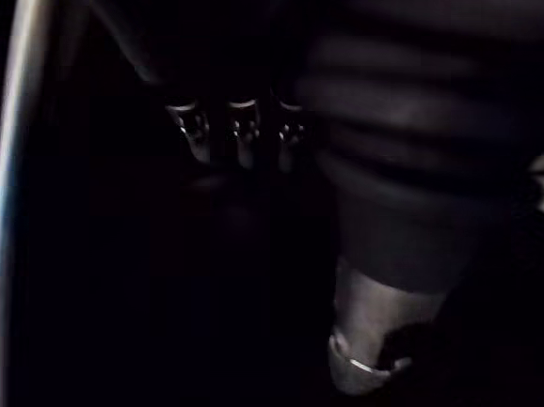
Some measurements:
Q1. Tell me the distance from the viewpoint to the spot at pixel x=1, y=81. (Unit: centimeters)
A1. 8.7 centimeters

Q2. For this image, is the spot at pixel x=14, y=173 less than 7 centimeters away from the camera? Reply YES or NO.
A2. NO

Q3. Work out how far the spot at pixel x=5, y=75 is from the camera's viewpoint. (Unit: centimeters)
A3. 8.8 centimeters

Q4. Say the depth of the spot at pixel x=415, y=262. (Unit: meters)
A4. 0.065 meters

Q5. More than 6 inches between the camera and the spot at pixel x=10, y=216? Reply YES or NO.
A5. NO

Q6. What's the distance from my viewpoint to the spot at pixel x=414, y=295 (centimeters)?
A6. 7.1 centimeters

